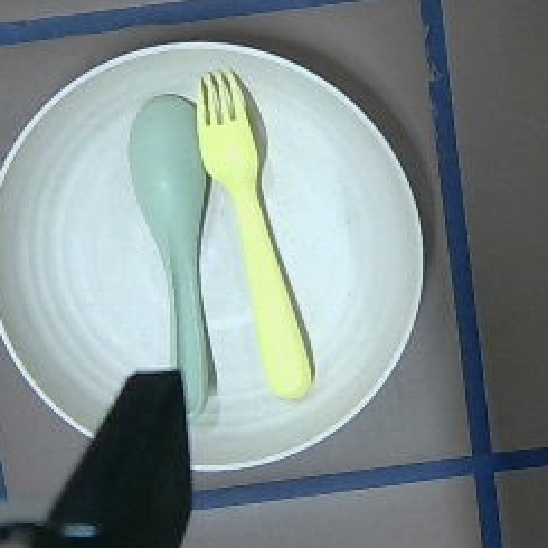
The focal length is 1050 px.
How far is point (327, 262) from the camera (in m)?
0.495
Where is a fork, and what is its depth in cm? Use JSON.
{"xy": [222, 124], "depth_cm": 47.1}
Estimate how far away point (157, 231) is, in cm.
48.1
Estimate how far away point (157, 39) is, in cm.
48.4
